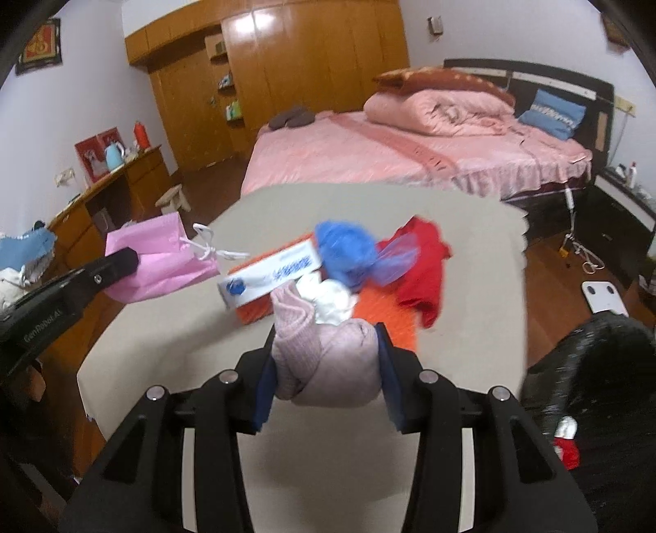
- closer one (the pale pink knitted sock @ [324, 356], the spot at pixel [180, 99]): the pale pink knitted sock @ [324, 356]
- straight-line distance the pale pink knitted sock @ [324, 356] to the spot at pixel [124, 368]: 13.0 inches
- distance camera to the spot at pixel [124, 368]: 9.4 inches
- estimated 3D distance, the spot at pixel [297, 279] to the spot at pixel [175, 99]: 158.4 inches
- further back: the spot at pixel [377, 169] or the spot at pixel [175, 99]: the spot at pixel [175, 99]
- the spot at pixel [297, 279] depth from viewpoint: 9.9 inches
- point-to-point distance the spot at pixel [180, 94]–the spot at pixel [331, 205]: 150.7 inches
